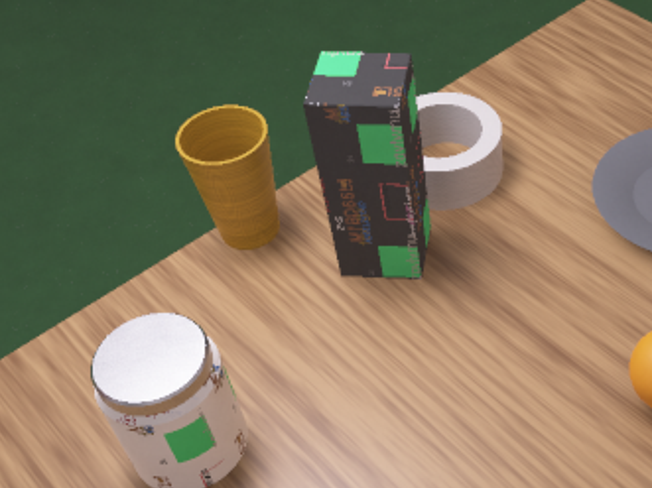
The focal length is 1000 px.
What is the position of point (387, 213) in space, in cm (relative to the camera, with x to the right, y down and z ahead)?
(4.9, -2.5, 80.7)

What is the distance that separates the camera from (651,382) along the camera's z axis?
0.696 m

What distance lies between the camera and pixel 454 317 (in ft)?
2.706

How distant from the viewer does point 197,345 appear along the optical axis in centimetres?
69.9

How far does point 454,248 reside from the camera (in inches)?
34.57

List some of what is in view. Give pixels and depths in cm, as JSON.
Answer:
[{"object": "jar", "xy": [170, 402], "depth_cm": 67.7}, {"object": "box", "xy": [371, 162], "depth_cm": 77.0}]

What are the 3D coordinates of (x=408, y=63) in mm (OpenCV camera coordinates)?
(62, -136, 758)

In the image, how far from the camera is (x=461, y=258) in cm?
86.9

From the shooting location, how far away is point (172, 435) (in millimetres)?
695

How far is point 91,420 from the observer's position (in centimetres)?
81.4

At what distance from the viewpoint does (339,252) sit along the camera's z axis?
33.61 inches
